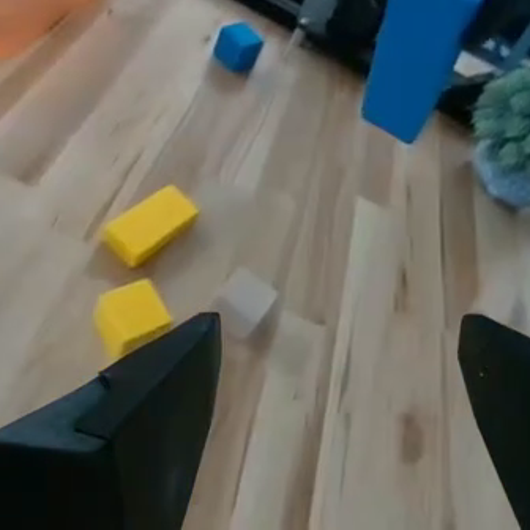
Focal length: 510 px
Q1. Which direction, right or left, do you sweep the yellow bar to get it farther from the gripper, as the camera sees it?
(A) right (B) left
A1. B

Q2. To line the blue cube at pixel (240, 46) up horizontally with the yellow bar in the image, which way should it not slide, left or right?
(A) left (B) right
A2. B

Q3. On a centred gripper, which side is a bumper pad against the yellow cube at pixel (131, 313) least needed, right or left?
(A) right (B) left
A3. A

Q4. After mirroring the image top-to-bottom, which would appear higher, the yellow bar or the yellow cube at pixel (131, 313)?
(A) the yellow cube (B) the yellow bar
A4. A

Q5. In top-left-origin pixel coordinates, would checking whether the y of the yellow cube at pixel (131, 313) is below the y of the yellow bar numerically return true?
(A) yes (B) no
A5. B

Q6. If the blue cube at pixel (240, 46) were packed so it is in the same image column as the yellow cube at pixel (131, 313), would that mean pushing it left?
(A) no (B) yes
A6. B

